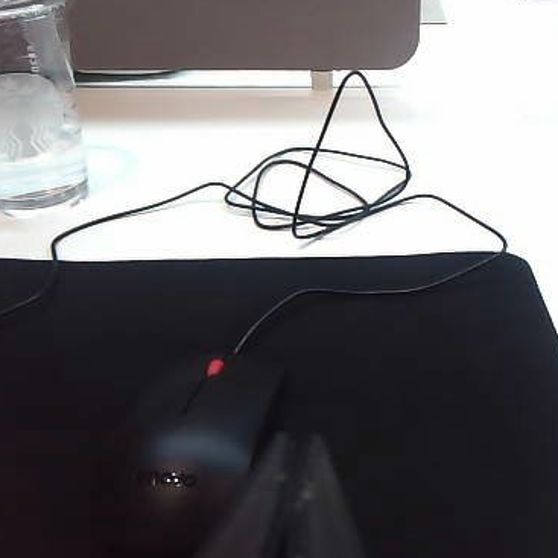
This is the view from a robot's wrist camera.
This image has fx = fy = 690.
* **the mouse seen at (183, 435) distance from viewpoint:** 26.6 cm
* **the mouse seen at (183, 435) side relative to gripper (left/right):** left
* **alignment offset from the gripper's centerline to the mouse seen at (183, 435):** 6.4 cm left and 13.5 cm down
